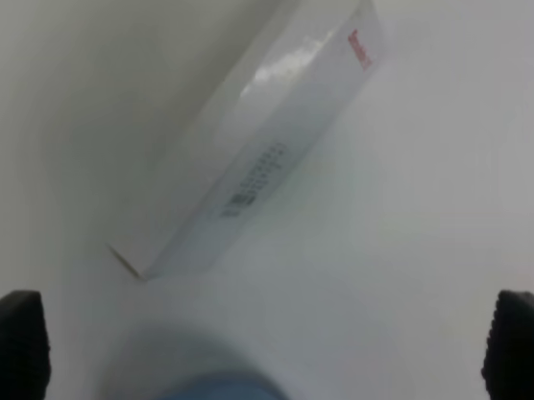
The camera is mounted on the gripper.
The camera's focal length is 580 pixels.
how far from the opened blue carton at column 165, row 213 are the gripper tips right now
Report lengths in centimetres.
Not visible
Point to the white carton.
column 255, row 131
